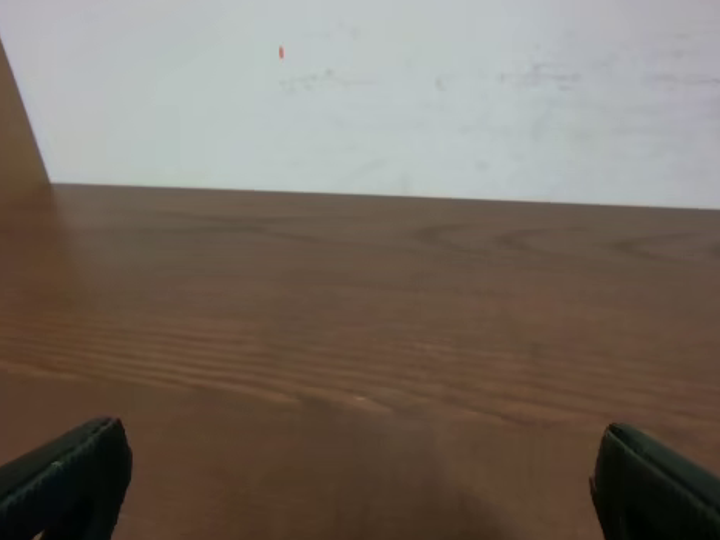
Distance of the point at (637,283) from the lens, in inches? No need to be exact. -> It's about 17in away.
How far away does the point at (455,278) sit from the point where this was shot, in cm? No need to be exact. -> 46cm or so.
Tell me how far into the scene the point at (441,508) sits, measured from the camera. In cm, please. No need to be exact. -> It's 26cm away.
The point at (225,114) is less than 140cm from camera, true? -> Yes
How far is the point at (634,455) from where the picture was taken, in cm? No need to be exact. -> I'd estimate 8cm.
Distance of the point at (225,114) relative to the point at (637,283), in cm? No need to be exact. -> I'd say 48cm.
